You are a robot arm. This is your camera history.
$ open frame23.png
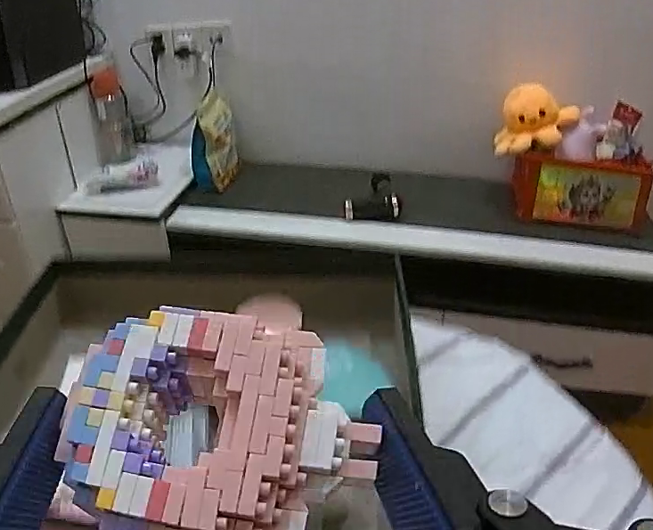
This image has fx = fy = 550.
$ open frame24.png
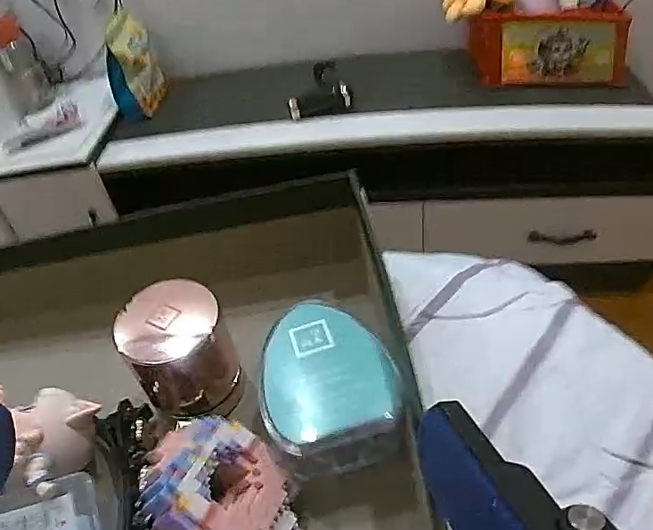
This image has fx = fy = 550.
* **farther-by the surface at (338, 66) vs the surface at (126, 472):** 0.99 m
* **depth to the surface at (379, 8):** 1.14 m
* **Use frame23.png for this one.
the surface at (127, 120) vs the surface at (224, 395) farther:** the surface at (127, 120)
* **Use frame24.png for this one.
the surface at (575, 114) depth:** 0.94 m
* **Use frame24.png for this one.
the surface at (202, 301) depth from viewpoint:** 0.22 m
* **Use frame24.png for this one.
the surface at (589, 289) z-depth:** 1.15 m
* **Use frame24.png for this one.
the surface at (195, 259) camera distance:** 0.28 m
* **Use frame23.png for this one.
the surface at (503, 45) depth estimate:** 1.20 m
